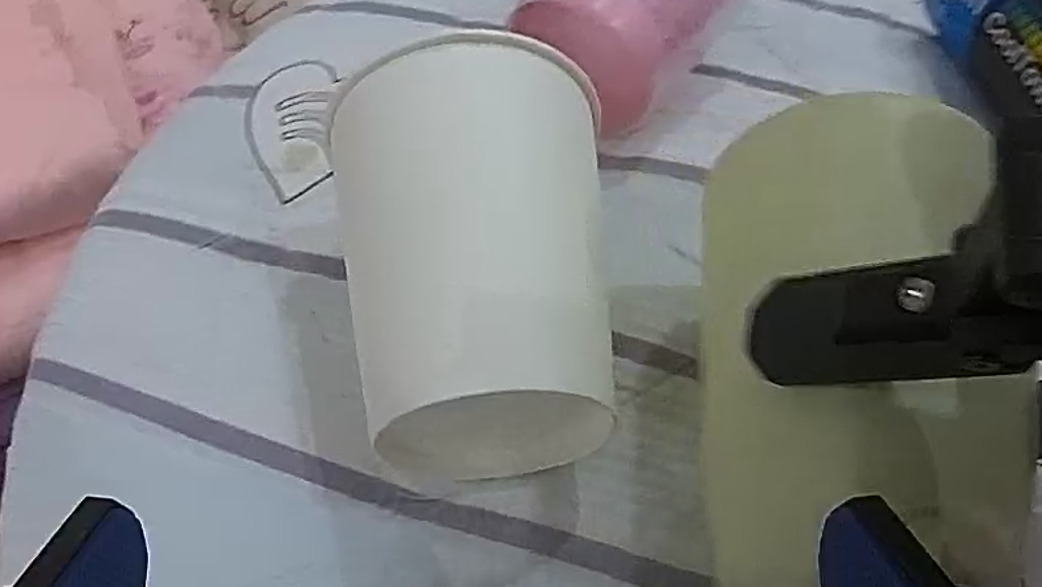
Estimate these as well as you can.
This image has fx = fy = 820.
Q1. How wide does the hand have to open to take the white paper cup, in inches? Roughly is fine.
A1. ~2 in.

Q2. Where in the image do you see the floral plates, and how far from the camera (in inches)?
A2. I can't see the floral plates here.

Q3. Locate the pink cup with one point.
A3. (x=629, y=8)

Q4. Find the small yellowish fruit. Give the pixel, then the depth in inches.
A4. This image doesn't seem to have a small yellowish fruit in it.

